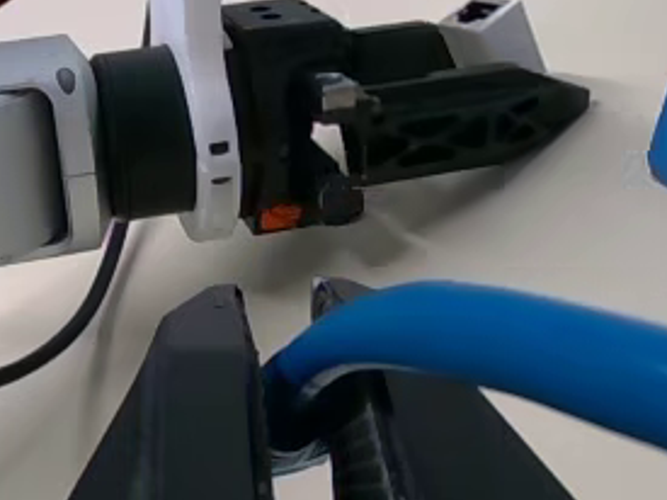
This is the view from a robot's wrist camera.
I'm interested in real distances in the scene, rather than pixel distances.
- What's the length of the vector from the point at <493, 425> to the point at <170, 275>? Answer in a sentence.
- The actual distance between the point at <493, 425> and the point at <170, 275> is close to 234 mm.
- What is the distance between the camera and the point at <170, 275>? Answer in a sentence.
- Relative to the camera, the point at <170, 275> sits at a depth of 301 mm.
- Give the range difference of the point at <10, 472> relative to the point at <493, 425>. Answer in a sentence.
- Subtracting the depth of the point at <493, 425> from that of the point at <10, 472> gives 184 mm.
